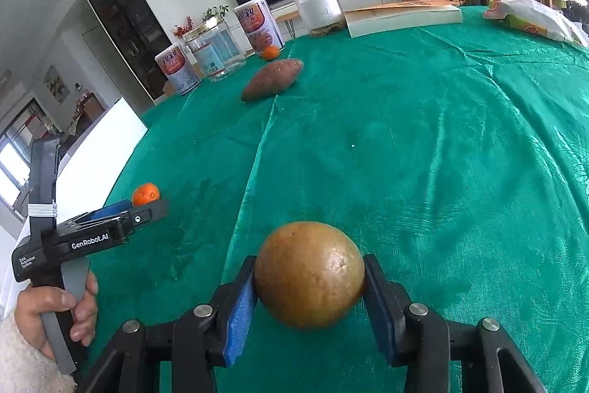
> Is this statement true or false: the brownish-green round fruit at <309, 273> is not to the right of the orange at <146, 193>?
false
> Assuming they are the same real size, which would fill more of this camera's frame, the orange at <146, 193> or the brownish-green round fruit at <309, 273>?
the brownish-green round fruit
